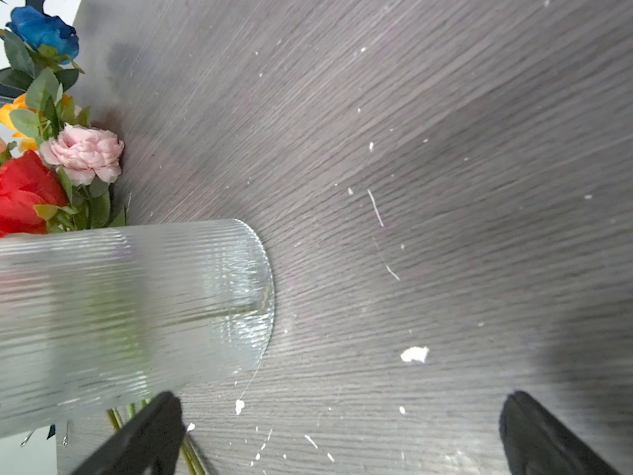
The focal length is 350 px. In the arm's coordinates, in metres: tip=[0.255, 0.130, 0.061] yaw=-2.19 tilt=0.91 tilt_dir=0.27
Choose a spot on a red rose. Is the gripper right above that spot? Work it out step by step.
Red rose: at (22, 185)
Going straight down, the gripper lands at: (439, 359)
Gap right in the picture ≈ -0.351 m
Gap up in the picture ≈ 0.082 m
Picture right, in the arm's axes = (cos(yaw), sin(yaw)) = (cos(-2.19), sin(-2.19)) = (-0.580, -0.814)
Picture up, in the arm's axes = (-sin(yaw), cos(yaw)) = (0.814, -0.580)
Move = gap right · picture right + gap up · picture up = -0.351 · (-0.580, -0.814) + 0.082 · (0.814, -0.580) = (0.270, 0.238) m
Target = tip + move = (0.255, 0.130) + (0.270, 0.238) = (0.525, 0.368) m
Distance to move = √(0.270² + 0.238²) = 0.360 m
Lined up (within 0.02 m)? 0.360 ≥ 0.02, so no
